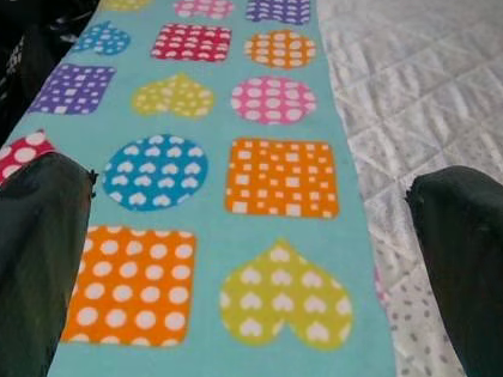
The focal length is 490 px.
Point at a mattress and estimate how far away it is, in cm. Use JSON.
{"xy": [461, 55], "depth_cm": 87.5}
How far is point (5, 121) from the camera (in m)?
1.09
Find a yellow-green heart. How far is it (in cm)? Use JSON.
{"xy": [278, 289], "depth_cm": 49.6}
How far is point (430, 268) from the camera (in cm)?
9.9
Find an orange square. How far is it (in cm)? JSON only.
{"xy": [132, 295], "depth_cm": 48.8}
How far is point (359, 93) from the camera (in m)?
0.78
